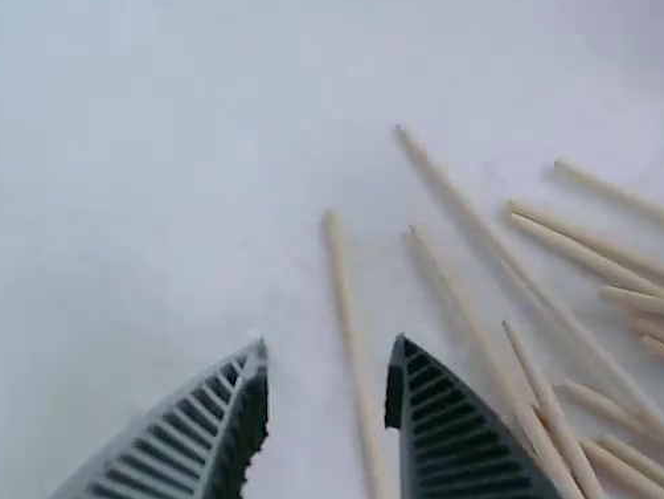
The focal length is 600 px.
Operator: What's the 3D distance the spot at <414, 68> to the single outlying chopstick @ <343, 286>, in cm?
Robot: 9.6
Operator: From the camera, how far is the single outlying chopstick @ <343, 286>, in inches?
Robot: 7.9
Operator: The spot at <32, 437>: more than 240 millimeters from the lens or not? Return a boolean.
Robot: false
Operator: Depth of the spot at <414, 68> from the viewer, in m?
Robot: 0.238
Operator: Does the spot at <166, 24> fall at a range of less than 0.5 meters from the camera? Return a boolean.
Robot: true
